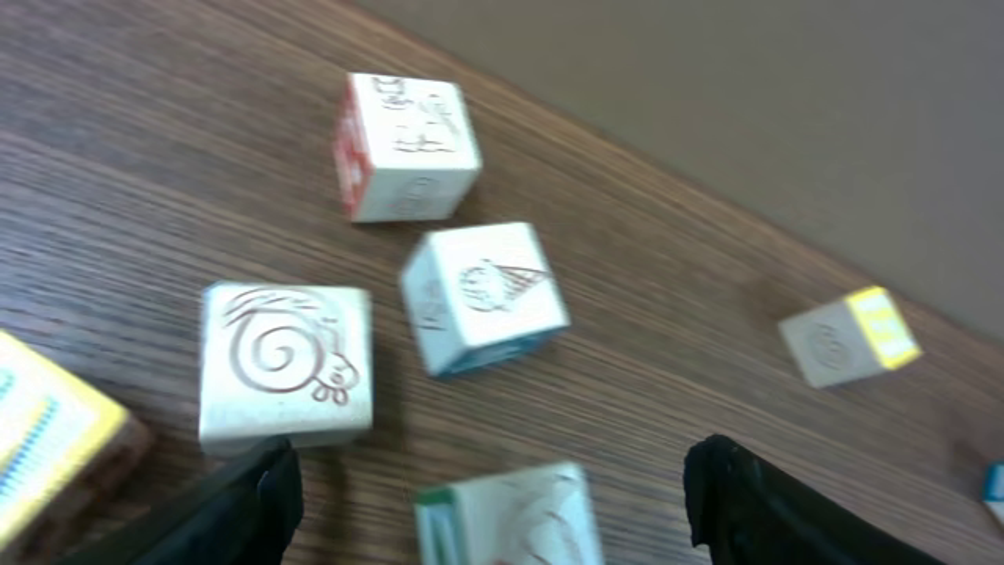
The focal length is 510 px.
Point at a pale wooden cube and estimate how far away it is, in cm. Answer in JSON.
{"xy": [479, 287], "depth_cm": 12.7}
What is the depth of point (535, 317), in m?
0.130
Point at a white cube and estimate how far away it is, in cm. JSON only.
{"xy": [287, 382], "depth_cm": 10.0}
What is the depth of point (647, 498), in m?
0.157
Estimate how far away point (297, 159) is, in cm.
15.4
